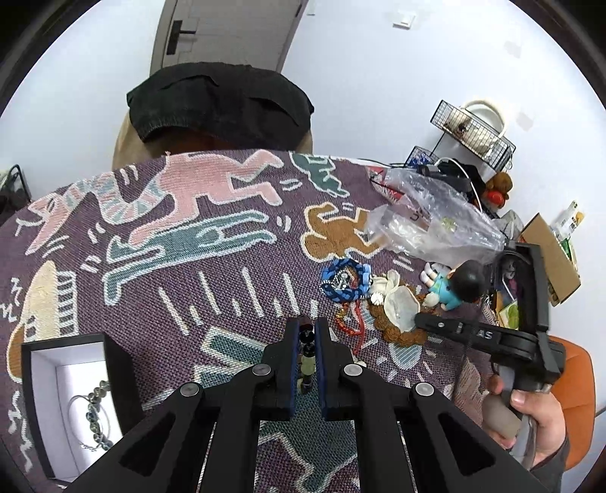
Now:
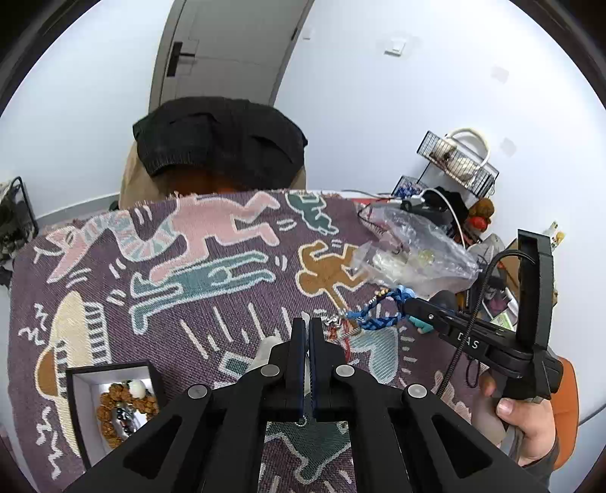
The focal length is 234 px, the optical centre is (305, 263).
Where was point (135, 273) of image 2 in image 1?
[114, 237]
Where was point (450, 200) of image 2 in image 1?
[467, 171]
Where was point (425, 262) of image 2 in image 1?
[447, 229]
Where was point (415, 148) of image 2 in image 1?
[428, 118]
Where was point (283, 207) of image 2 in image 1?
[287, 166]
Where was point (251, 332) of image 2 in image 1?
[244, 302]
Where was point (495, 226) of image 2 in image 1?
[513, 203]
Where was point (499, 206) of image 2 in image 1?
[516, 182]
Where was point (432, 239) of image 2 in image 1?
[453, 206]
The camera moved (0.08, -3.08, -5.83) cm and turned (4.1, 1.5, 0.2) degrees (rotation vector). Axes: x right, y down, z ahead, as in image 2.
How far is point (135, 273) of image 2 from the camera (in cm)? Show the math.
Match in image 1: (114, 237)
Lens distortion: too large to triangulate
Depth by eye ≈ 26.9 cm
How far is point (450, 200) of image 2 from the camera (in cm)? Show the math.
Match in image 1: (467, 171)
Lens distortion: too large to triangulate
Depth by eye ≈ 63.3 cm
